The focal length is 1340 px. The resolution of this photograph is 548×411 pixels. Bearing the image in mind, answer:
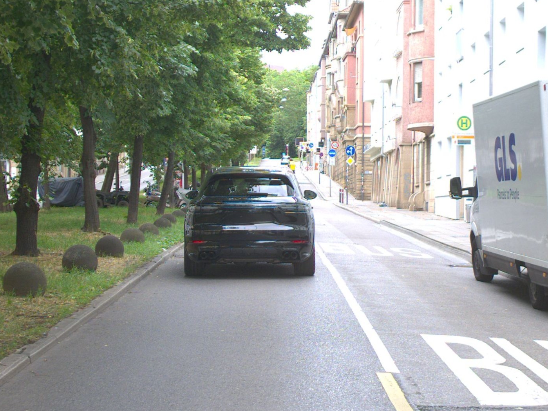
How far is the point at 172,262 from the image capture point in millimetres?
23496

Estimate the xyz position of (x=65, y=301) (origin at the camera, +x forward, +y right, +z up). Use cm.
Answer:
(1506, -233, -107)

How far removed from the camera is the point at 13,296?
15.1 meters

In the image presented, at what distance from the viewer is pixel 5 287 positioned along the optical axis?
51.0 ft

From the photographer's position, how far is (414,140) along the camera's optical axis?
217ft

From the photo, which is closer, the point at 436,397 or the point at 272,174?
the point at 436,397

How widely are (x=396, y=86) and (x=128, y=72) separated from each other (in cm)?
5473

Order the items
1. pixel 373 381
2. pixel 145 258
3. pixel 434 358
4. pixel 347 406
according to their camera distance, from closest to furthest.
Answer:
1. pixel 347 406
2. pixel 373 381
3. pixel 434 358
4. pixel 145 258

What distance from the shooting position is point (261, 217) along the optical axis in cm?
1908

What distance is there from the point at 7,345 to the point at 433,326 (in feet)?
16.8

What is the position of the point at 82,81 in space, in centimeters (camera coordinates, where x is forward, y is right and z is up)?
(2032, -290, 187)

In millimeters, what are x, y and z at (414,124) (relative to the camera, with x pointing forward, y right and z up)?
(66236, 6945, 4007)

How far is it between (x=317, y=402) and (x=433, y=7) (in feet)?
168

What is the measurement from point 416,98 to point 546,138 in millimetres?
51129

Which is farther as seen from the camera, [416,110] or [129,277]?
[416,110]

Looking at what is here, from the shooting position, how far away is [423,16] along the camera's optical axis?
5988 centimetres

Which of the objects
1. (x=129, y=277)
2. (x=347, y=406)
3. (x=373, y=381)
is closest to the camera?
(x=347, y=406)

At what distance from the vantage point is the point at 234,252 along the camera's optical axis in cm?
1911

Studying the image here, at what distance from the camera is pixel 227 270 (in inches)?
780

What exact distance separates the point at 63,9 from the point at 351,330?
4.76 meters

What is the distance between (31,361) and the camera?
35.1ft

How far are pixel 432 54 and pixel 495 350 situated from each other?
46.9 m

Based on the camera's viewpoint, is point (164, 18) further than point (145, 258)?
No
